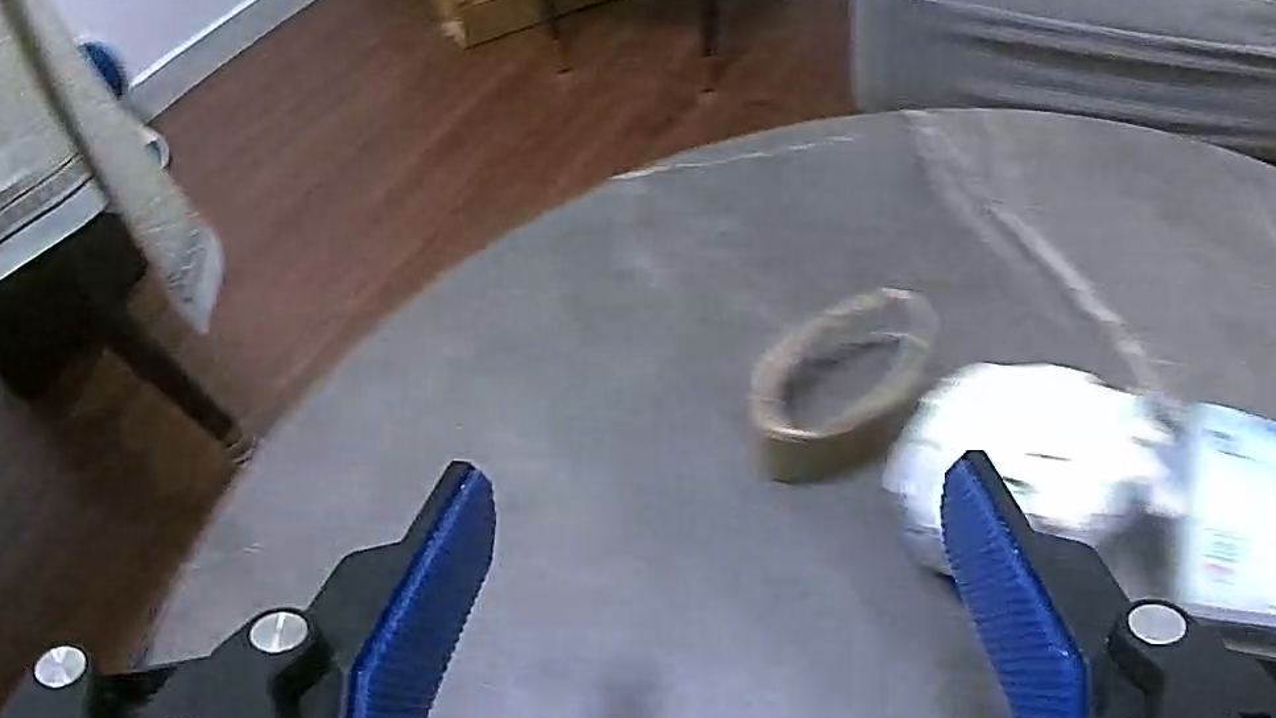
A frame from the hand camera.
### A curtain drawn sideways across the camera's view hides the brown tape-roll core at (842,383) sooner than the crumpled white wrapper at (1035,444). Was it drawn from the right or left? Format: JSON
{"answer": "left"}

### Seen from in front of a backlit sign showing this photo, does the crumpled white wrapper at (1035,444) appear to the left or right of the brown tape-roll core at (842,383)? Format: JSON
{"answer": "right"}

